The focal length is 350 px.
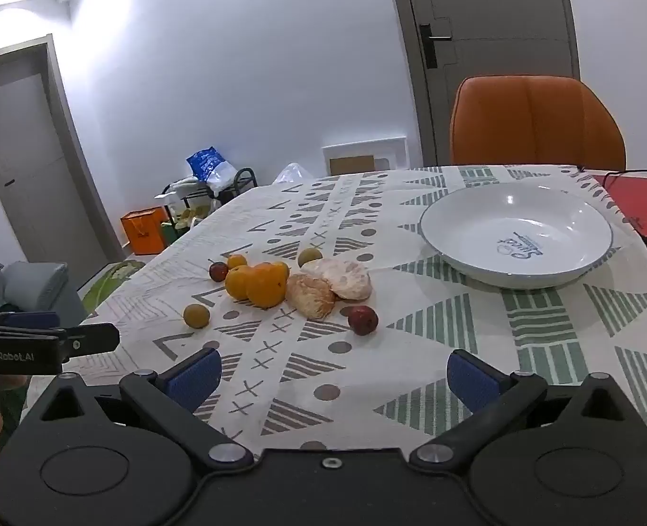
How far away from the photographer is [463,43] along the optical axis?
1.366 metres

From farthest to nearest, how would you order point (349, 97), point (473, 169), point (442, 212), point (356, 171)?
point (356, 171)
point (349, 97)
point (473, 169)
point (442, 212)

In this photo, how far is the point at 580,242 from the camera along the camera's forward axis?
295 mm

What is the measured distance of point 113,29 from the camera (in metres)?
1.775

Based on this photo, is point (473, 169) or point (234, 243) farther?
point (473, 169)

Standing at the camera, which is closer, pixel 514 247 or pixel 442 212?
pixel 514 247

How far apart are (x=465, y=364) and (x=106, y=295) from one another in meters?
2.540

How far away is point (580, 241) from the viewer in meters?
0.297

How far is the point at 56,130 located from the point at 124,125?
0.651 meters

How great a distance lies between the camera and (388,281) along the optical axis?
0.344 metres

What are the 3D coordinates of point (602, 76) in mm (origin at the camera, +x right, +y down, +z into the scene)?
(1191, -809, 1002)

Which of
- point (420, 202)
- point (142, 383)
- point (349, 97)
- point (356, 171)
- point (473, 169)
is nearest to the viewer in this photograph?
point (142, 383)

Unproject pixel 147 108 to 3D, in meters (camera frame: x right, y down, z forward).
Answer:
(-1.215, -1.057, 2.057)

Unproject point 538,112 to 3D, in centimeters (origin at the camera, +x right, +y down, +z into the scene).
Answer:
(53.6, -38.0, 71.1)

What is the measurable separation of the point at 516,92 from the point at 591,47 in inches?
36.51

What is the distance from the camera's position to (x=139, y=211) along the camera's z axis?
2525mm

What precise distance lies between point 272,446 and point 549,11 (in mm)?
1954

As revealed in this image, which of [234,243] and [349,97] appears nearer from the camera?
[234,243]

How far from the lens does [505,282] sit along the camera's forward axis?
265 millimetres

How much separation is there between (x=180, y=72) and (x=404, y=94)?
1.376 metres

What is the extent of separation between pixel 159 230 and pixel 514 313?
253.3cm

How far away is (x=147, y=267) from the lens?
0.511 m

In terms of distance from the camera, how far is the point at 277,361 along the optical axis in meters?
0.280
